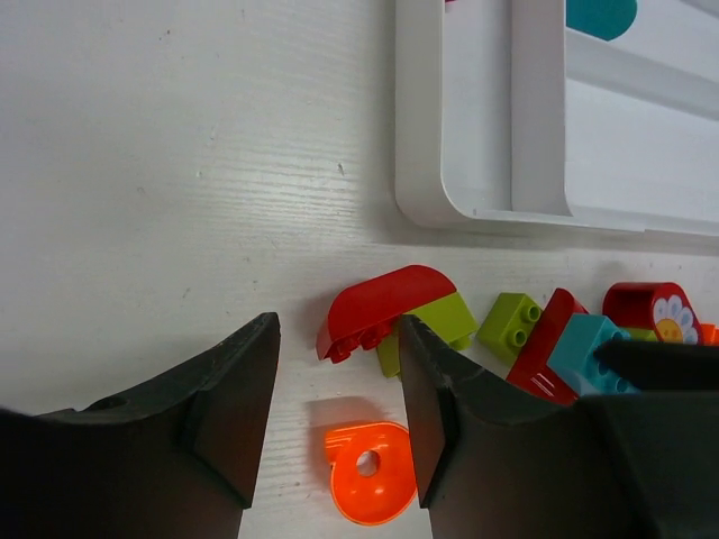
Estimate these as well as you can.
Prompt: the yellow-green lego at x=512, y=317 how wide
Response: roughly 2.5 cm

Prompt: The white tray and the red lego at x=657, y=308: which of them is farther from the lens?
Response: the white tray

Prompt: Give me a length estimate for the yellow-green lego at x=512, y=317.
Response: roughly 3.6 cm

